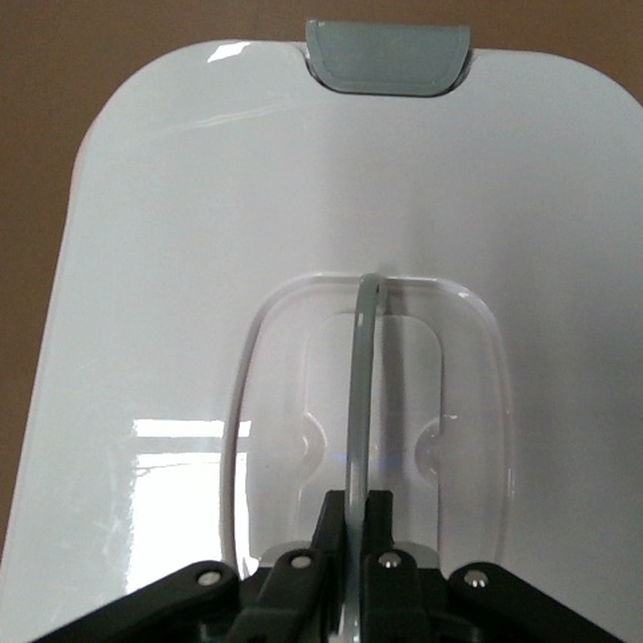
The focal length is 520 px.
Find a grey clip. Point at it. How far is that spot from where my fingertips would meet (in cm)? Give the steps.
Where the fingertips would meet: at (357, 523), depth ≈ 16.4 cm
Grey clip: at (356, 56), depth ≈ 20.6 cm
Forward = object depth - fingertip depth = 20.6 - 16.4 = 4.2 cm
Right of the fingertips ≈ -0.3 cm
Down from the fingertips ≈ -17.0 cm
Straight-line distance = √(forward² + right² + down²) = √(4.2² + (-0.3)² + (-17.0)²) = 17.5 cm
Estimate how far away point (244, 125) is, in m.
0.206
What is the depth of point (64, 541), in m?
0.168
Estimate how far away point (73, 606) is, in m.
0.163
